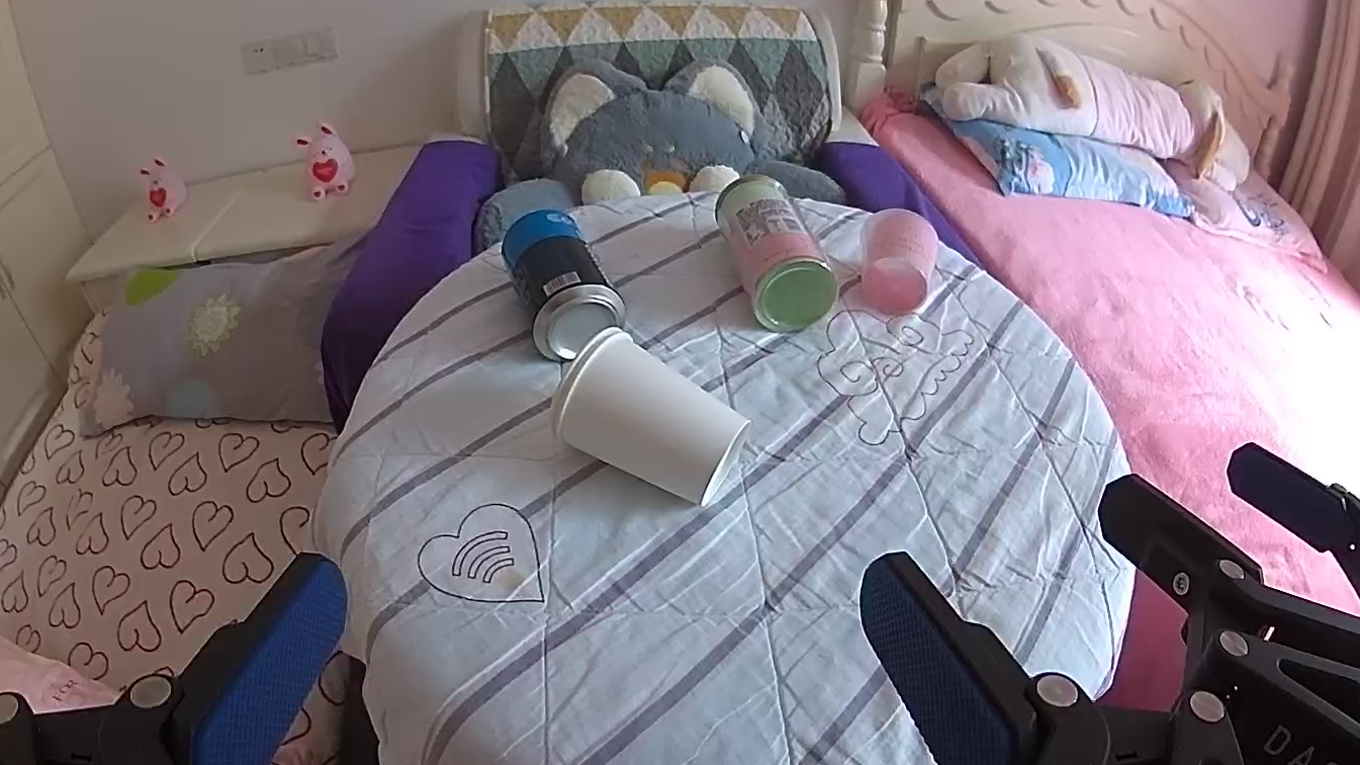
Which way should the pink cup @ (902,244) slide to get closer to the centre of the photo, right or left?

left

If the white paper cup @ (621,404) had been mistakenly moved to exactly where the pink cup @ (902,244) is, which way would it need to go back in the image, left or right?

left

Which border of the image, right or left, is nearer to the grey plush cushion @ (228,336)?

left

